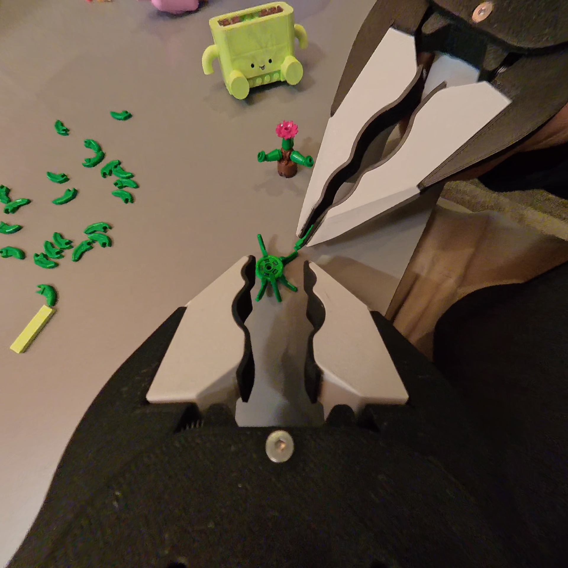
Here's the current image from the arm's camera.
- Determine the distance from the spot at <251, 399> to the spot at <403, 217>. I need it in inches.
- about 6.5 in
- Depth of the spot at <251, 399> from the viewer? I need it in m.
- about 0.144 m
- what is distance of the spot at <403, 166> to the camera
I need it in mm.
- about 110 mm
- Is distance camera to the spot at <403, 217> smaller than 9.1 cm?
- nope
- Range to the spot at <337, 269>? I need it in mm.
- about 167 mm
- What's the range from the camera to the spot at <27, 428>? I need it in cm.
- about 14.2 cm
